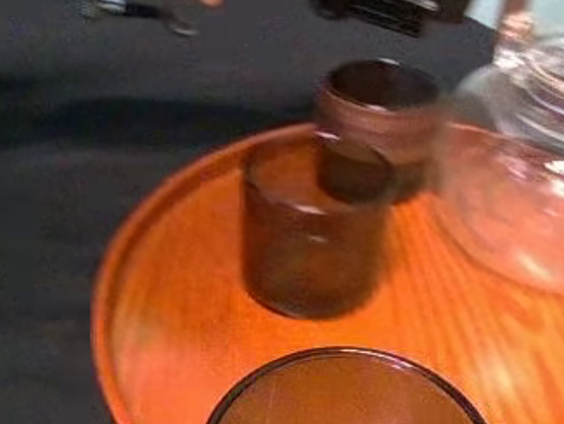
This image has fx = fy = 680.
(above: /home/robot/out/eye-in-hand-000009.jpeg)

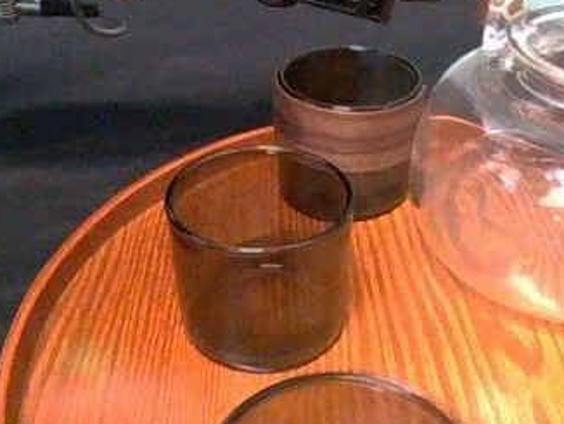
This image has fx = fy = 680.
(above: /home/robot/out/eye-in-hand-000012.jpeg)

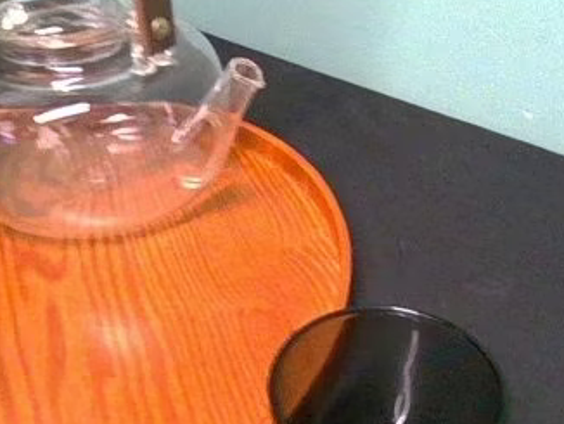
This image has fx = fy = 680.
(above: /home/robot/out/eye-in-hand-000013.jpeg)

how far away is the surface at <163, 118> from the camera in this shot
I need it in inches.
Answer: It's about 12.6 inches away.
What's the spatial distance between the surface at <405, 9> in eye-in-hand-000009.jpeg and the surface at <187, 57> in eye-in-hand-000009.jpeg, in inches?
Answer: The distance is about 10.2 inches.
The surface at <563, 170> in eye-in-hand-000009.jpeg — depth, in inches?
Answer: I'd estimate 12.0 inches.
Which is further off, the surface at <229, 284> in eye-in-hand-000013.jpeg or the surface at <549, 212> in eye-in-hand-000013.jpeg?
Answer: the surface at <549, 212> in eye-in-hand-000013.jpeg
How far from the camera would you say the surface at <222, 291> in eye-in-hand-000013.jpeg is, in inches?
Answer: Looks like 12.1 inches.
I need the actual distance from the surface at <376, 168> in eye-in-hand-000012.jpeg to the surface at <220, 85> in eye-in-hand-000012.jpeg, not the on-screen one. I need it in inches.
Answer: It comes to 6.8 inches.
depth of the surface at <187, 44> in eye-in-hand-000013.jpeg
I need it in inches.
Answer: The depth is 13.4 inches.
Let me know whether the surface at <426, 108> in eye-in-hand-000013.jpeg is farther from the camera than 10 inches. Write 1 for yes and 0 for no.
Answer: 1
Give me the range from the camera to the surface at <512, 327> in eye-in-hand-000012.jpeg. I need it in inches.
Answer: About 10.6 inches from the camera.
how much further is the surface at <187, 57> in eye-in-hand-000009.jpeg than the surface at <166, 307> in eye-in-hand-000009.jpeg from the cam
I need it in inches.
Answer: 9.9 inches farther.
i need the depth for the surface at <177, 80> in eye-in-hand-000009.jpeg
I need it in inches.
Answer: I'd say 20.5 inches.
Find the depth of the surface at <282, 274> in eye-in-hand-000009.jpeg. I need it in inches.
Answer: Estimated at 11.7 inches.
